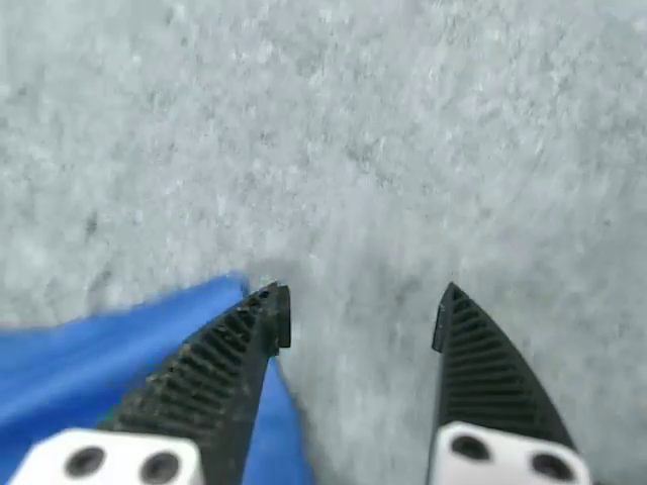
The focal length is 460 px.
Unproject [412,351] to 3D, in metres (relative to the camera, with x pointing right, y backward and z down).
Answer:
(0.036, -0.174, 0.043)

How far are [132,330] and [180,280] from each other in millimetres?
25

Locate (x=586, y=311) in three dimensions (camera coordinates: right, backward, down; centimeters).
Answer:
(10.4, -17.8, 2.9)

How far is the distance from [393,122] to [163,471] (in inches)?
5.78

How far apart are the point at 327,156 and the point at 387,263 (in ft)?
0.158

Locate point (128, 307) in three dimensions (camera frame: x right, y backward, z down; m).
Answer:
(-0.074, -0.181, 0.028)

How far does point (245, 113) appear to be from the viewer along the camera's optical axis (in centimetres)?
18.2

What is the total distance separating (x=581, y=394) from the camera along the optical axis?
177 millimetres

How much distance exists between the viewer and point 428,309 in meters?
0.176

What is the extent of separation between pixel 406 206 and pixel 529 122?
0.059 meters

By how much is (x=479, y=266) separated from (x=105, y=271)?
14.7 cm

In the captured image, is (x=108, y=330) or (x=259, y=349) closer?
(x=259, y=349)

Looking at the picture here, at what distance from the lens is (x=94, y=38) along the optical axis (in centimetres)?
18.6

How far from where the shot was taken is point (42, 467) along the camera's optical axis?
0.071m

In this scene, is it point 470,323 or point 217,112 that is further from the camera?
point 217,112

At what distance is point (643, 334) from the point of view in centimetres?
17.7

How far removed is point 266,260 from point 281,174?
3.4 cm

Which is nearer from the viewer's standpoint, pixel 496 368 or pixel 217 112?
pixel 496 368

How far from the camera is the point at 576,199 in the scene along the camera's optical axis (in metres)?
0.181

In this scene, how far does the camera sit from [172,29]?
0.605 feet

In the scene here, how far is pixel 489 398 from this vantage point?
90 millimetres
